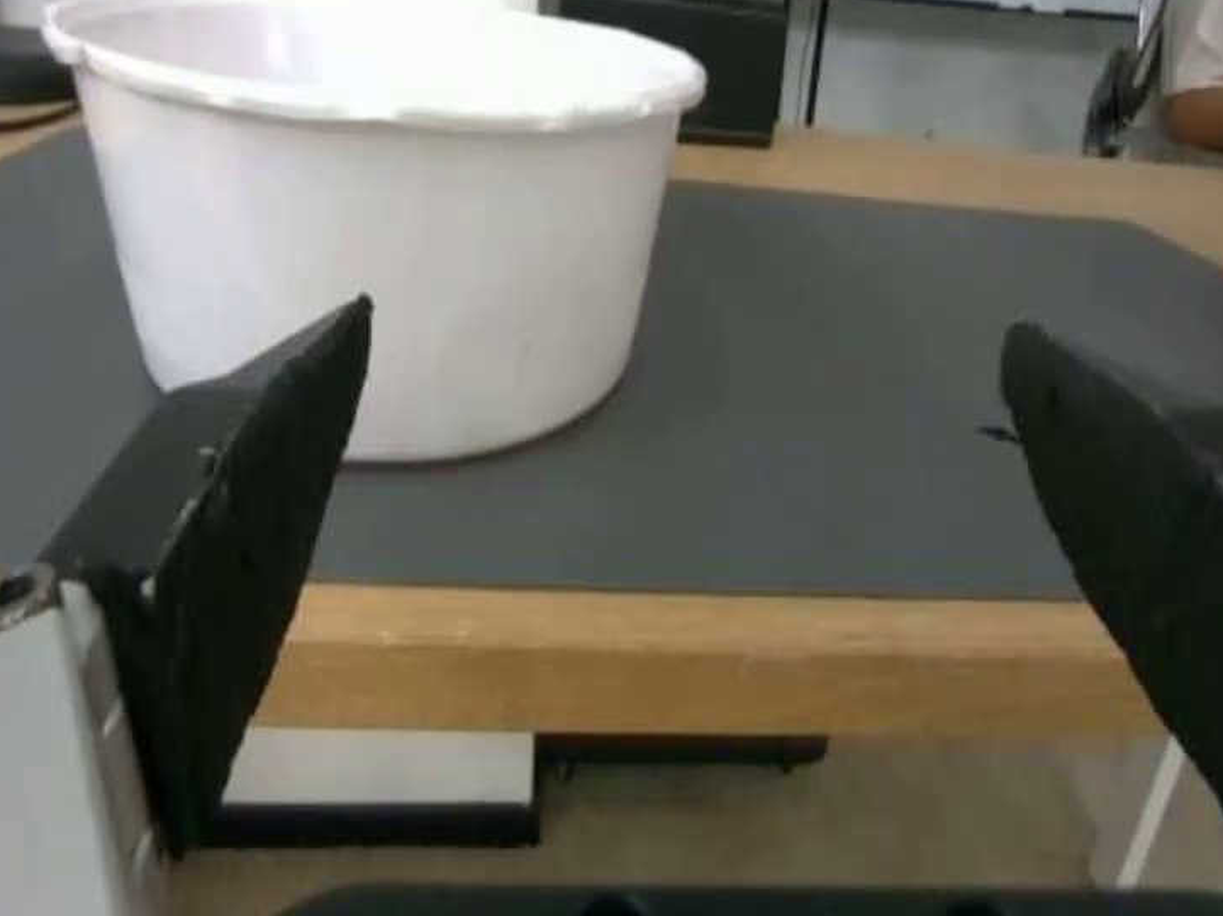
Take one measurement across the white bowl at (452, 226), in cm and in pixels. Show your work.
True span ≈ 18.0 cm
Endpoints: (111, 226), (658, 226)
Span in pixels = 658 − 111 = 547 px
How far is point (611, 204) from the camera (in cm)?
26.8
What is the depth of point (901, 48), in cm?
312.1
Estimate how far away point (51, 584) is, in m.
0.076
